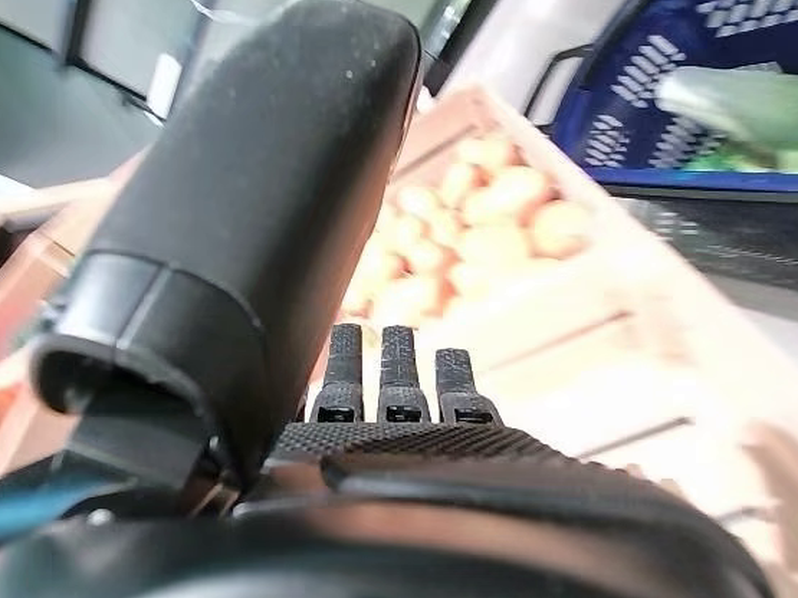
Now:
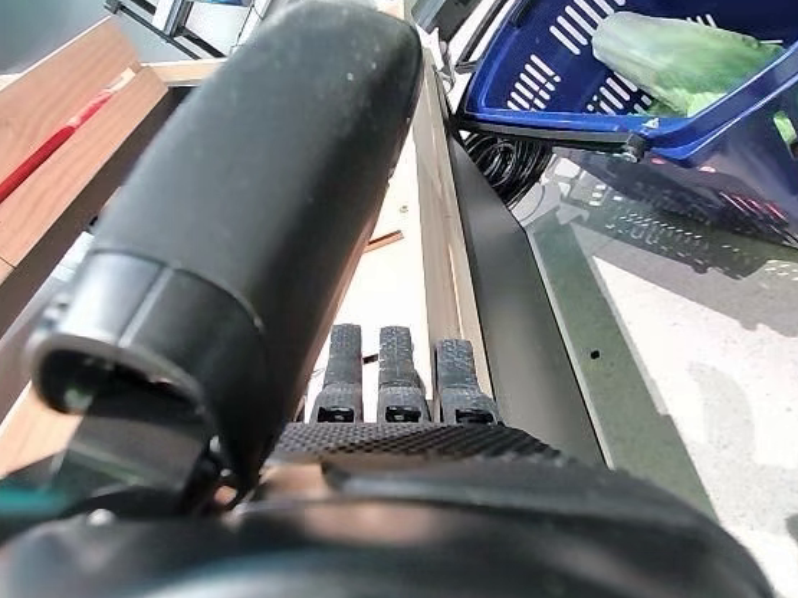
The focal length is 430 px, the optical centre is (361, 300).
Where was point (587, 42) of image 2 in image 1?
[651, 97]
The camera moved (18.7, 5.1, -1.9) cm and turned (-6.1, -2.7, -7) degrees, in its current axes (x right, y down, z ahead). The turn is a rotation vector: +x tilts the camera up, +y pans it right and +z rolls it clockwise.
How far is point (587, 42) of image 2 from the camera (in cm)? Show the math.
Same point in image 1: (651, 97)
Lens distortion: small
Corrected for the turn = (651, 97) rotated by (6.1, 2.7, 7) degrees = (727, 72)
Parallax in x = 727 − 587 = 140 px
Pixels from centre = 727 − 361 = 366 px
Depth = (focal length × move right − pixels from centre × move ahead) ÷ parallax = (430 × 18.7 − 366 × (-1.9)) ÷ 140 = (8041 − (-695.4)) ÷ 140 = 8736.4 ÷ 140 = 62.4 cm
